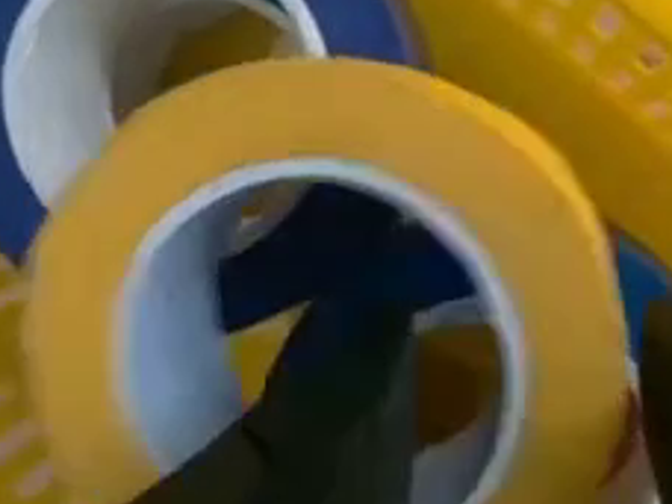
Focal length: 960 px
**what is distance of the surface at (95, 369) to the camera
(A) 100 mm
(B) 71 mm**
A

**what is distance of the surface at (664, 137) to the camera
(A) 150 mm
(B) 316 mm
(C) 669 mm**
A

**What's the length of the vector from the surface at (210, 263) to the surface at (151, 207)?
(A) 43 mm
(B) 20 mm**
B

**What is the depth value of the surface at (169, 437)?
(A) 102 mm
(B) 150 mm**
A

